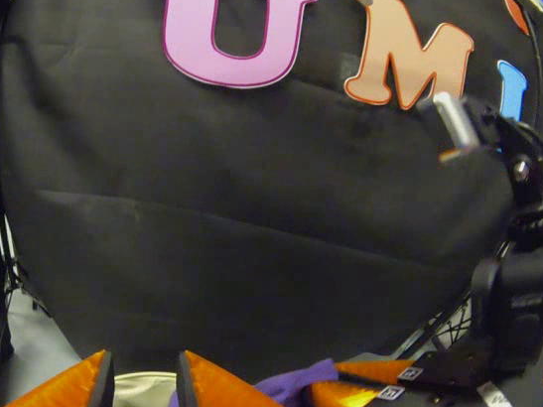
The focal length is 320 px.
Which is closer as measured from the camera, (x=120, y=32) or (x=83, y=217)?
(x=120, y=32)

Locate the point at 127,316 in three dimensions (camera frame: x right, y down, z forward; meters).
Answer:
(-0.381, 0.365, 0.769)

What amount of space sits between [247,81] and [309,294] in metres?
0.585

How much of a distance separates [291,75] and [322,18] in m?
0.154

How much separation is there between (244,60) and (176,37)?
0.140 metres

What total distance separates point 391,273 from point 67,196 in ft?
2.761

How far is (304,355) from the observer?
889 mm

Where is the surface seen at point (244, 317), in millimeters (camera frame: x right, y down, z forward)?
(-55, 345, 812)

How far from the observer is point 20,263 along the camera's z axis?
26.32 inches

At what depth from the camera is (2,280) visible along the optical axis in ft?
1.965

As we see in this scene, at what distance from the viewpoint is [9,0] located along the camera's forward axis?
0.373 metres

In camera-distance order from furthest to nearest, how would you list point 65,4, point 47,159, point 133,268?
point 133,268, point 47,159, point 65,4

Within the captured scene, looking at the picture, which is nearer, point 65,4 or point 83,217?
point 65,4

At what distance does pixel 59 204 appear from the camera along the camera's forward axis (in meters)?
0.609

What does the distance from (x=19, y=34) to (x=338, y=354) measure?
1292 mm

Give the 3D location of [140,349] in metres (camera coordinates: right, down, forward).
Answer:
(-0.375, 0.531, 0.840)

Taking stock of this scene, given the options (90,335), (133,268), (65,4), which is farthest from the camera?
(90,335)

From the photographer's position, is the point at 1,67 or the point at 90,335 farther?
the point at 90,335

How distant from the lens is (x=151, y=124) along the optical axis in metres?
0.580

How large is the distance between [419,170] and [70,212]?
817mm

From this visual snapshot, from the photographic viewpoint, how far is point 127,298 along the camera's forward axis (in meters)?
0.742

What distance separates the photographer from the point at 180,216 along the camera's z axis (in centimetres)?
66.0

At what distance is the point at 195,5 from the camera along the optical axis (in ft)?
1.628
